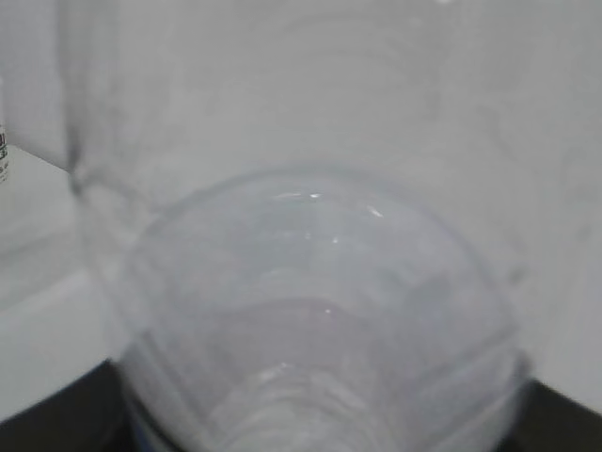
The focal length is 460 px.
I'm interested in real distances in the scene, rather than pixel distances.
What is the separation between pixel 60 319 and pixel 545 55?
0.46 m

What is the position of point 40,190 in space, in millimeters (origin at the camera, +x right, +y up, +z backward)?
(-371, 26, -660)

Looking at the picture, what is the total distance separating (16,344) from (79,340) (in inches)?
2.07

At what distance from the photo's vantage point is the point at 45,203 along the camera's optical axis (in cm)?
62.8

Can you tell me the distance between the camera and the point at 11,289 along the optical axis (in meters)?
0.47

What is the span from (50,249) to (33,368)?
0.18 metres

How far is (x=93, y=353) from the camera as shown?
41.2cm

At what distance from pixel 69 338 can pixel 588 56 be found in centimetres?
46.8

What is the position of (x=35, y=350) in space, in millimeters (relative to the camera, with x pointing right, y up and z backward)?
(-236, -125, -410)

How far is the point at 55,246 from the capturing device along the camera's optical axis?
54.6cm

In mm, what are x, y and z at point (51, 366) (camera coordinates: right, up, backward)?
(-215, -135, -397)

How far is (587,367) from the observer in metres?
0.37

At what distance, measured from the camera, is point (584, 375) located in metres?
0.37

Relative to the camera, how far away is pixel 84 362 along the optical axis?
0.40 m

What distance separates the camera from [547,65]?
0.31 metres

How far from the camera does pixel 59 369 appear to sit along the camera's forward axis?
1.296 ft
